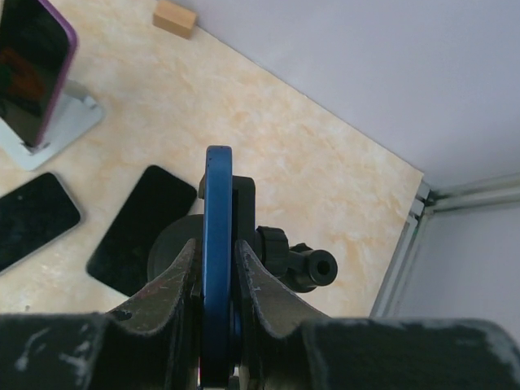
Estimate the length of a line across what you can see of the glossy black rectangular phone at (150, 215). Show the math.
Real size ≈ 14.4 cm
Endpoints: (109, 285), (174, 176)
Size in pixels = √((174 − 109)² + (285 − 176)²) = 127 px
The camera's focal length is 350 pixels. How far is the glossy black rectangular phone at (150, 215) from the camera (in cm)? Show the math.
Distance = focal length × real size / size in pixels = 350 × 14.4 / 127 = 39.7 cm
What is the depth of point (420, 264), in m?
0.53
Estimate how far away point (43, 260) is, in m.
0.38
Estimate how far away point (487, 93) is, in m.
0.35
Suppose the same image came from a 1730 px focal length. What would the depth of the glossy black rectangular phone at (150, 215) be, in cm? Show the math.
Distance = focal length × real size / size in pixels = 1730 × 14.4 / 127 = 196.2 cm
